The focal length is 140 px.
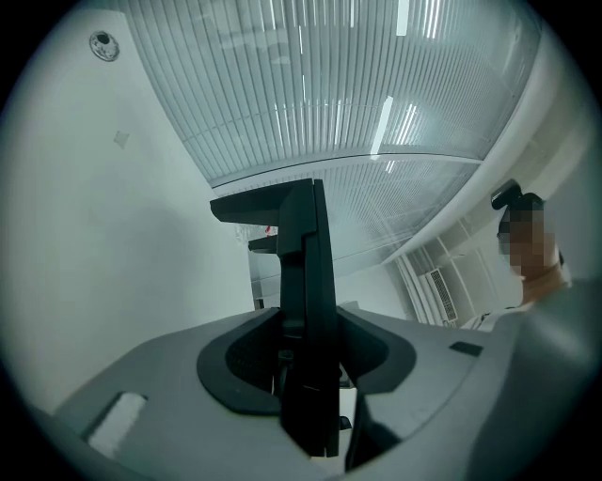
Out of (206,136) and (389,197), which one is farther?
(389,197)

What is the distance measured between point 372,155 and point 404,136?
168mm

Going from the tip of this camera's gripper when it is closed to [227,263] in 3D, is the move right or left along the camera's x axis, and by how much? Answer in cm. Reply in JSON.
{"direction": "left", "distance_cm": 24.0}

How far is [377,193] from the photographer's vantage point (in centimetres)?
69.3

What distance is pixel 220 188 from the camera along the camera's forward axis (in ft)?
1.312

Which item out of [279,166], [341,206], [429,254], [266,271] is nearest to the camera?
[279,166]

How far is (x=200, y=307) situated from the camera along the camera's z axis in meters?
0.244

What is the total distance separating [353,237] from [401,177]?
23.07 inches

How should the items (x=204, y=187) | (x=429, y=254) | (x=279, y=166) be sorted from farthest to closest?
(x=429, y=254) → (x=279, y=166) → (x=204, y=187)

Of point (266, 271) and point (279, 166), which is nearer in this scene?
point (279, 166)

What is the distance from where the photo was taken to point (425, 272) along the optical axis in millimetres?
2113

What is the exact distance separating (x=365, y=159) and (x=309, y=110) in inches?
10.48

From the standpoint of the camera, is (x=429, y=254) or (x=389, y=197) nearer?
(x=389, y=197)

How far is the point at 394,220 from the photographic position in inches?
40.48

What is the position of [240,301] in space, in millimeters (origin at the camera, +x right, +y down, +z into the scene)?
(-201, 198, 416)

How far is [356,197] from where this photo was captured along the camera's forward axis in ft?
2.240

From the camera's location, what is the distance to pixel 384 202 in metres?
0.776

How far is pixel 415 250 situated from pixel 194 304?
311.2cm

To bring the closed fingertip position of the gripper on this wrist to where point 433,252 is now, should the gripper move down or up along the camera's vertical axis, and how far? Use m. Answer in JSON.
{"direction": "down", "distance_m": 0.164}

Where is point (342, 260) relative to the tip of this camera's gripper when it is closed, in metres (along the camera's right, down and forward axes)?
(0.459, 0.187, 1.495)

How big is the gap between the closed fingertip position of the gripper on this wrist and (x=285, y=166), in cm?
41.9

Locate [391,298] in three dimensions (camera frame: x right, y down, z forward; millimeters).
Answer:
(1680, 1103, 2316)

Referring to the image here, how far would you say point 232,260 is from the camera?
448 millimetres

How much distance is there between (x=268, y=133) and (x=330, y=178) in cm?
29.6

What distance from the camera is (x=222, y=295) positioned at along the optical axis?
0.335 meters

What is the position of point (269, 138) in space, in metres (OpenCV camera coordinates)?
(-0.095, -0.292, 0.352)

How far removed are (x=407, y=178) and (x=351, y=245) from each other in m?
0.736
